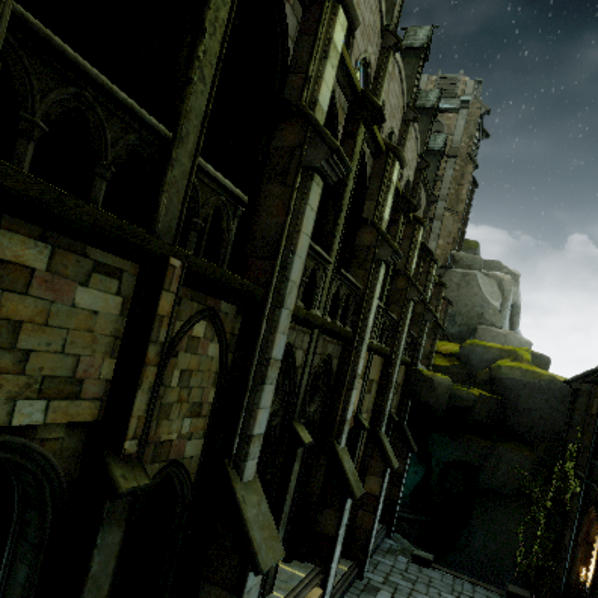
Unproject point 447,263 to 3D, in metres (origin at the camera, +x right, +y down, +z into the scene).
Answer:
(12.20, -2.74, 40.93)

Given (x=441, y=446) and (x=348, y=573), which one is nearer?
(x=348, y=573)

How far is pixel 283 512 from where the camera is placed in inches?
411

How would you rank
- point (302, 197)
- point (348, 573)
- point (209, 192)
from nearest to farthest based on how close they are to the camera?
1. point (209, 192)
2. point (302, 197)
3. point (348, 573)

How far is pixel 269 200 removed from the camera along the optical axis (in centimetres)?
844

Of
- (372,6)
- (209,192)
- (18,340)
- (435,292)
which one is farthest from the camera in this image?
(435,292)

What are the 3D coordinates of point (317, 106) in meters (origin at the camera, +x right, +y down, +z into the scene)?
(0.30, -3.31, 8.70)

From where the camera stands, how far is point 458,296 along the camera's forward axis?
3807cm

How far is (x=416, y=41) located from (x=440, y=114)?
53.3 feet

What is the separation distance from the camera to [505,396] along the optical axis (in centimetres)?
2845

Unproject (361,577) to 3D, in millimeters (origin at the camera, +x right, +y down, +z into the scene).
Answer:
(2354, 10659, 17819)

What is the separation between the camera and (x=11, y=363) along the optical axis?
13.8ft

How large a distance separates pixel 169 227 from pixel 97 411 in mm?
2322

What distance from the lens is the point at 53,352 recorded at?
4609mm

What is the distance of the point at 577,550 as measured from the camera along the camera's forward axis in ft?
62.1

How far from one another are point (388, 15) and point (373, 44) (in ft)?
6.23

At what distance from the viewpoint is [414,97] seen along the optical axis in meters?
28.2

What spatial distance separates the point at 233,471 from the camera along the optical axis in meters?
7.75

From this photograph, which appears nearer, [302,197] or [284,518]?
[302,197]

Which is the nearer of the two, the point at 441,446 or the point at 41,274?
the point at 41,274

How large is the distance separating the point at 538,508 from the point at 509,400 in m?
6.07

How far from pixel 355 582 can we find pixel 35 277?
17.8 meters

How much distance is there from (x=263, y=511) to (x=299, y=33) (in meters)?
8.33
